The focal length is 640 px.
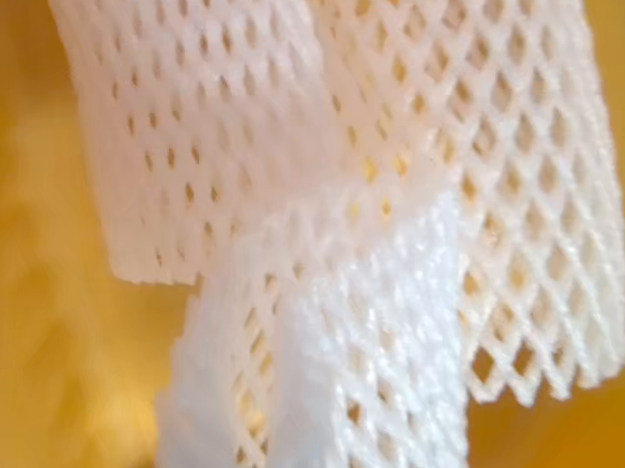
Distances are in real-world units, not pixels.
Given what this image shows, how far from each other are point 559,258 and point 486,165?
29 mm

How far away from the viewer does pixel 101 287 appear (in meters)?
0.18

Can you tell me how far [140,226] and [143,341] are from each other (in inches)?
2.15

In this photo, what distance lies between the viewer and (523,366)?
0.565 ft

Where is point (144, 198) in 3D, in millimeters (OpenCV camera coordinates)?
(-36, -7, 134)

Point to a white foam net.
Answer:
(366, 388)

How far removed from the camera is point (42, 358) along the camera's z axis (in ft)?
0.50

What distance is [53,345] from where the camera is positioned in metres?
0.16

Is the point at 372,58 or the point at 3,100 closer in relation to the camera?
the point at 372,58

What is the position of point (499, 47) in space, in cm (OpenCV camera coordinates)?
(4.0, -3.8, 13.9)

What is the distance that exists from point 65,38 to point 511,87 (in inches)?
3.88

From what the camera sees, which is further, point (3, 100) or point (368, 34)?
point (3, 100)

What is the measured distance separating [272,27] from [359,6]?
0.02 metres

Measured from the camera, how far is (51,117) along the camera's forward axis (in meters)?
0.17

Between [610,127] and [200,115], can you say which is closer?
[200,115]

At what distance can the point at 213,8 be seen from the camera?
0.419 feet

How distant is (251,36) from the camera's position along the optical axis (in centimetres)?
13.0

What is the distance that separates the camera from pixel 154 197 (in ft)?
0.44
